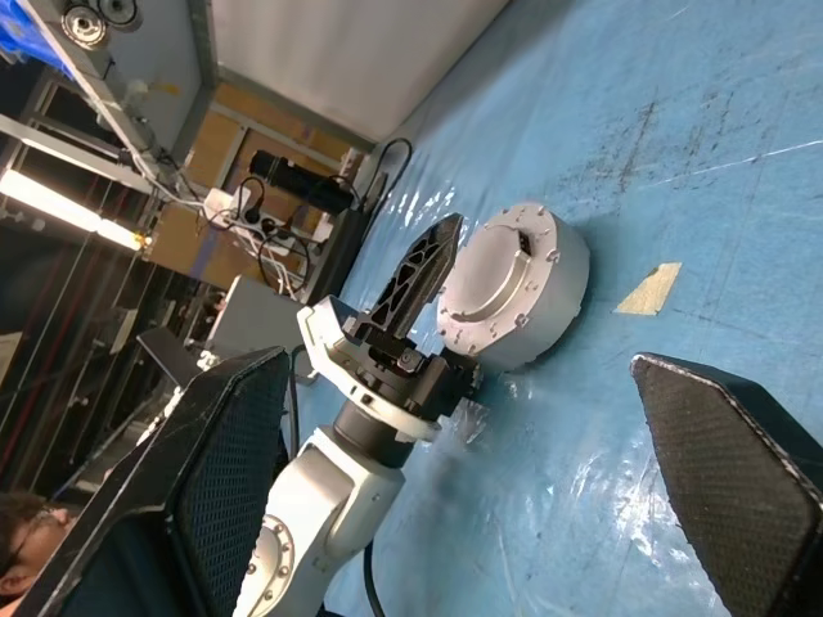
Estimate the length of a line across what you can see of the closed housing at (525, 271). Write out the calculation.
True size ≈ 8.5 cm
Edges: (466, 356), (563, 219)
Apparent size = √((563 − 466)² + (356 − 219)²) = 168 px
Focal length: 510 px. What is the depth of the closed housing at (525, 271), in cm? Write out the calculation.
Distance from the camera = focal length × true size ÷ apparent size = 510 × 8.5 ÷ 168 = 25.8 cm
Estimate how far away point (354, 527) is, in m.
0.249
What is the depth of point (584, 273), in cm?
25.0
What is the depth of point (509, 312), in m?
0.250
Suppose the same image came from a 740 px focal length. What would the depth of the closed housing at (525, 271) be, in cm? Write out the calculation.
Distance from the camera = focal length × true size ÷ apparent size = 740 × 8.5 ÷ 168 = 37.4 cm
